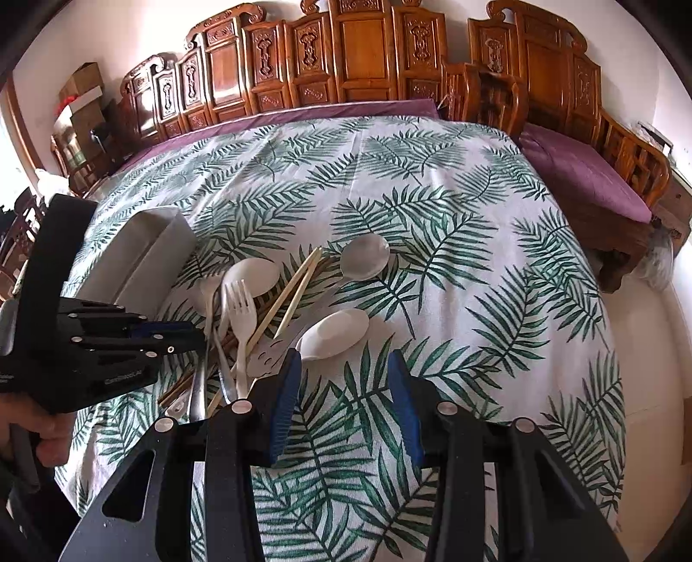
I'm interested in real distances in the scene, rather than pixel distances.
The segment joining the spot at pixel (x=306, y=242) and the spot at pixel (x=248, y=293) has a length of 8.9 cm.
For the spot at pixel (x=248, y=293) versus the spot at pixel (x=306, y=242), the deeper object is the spot at pixel (x=306, y=242).
Taking depth into account, the spot at pixel (x=476, y=427) and the spot at pixel (x=528, y=360) are 14.4 cm apart.
distance from the spot at pixel (x=508, y=325) to the spot at pixel (x=338, y=442) is roughly 15.8 cm
The spot at pixel (x=305, y=450) has a depth from the camera of 15.5 cm.
The depth of the spot at pixel (x=338, y=442) is 15.6 cm.
